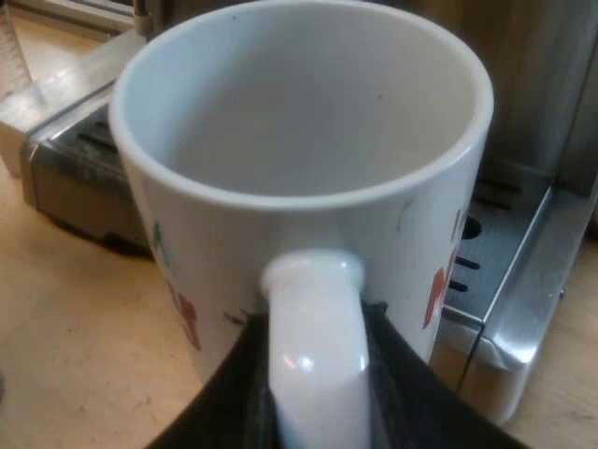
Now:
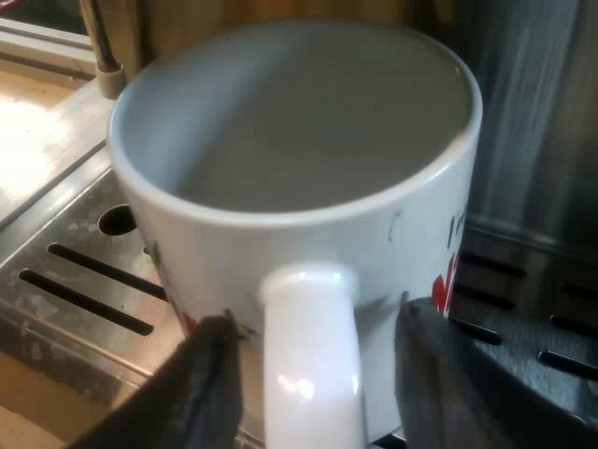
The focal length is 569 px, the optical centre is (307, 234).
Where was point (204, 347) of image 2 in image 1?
on the gripper
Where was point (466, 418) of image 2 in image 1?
on the gripper
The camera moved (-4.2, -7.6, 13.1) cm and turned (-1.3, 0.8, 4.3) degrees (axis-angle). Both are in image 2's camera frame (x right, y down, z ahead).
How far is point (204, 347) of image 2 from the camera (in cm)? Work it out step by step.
Match in image 1: it moves with the camera, so can't triangulate
Depth ≈ 10.8 cm
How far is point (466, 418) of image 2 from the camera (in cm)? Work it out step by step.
Match in image 1: it moves with the camera, so can't triangulate
Depth ≈ 9.0 cm
